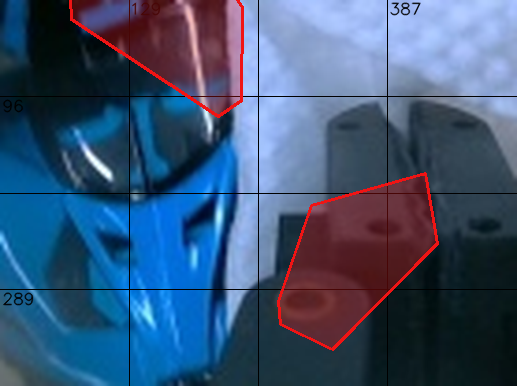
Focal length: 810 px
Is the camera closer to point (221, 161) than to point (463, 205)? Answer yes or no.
No.
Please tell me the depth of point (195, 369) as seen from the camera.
From the viewpoint of this photo, point (195, 369) is 11.9 cm away.
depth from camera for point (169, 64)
The distance between the lens and point (169, 64) is 14.0 cm.
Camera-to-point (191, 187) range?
The camera is separated from point (191, 187) by 13.1 cm.
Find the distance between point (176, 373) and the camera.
From the lens, point (176, 373) is about 12.0 cm away.
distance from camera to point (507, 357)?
The camera sees point (507, 357) at a depth of 7.1 cm.
